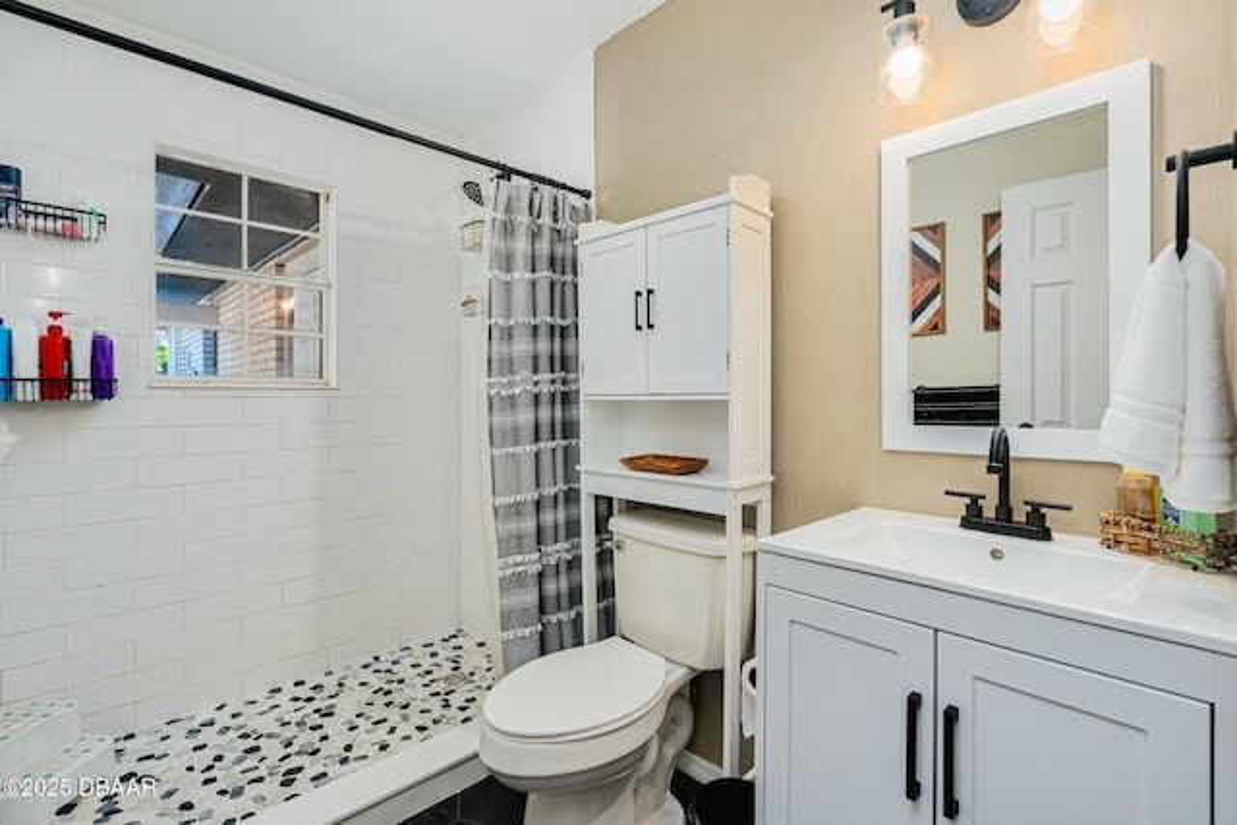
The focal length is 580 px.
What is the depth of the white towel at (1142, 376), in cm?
94.9
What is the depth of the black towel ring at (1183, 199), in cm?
89.8
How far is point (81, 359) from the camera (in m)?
1.964
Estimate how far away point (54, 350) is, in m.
1.909
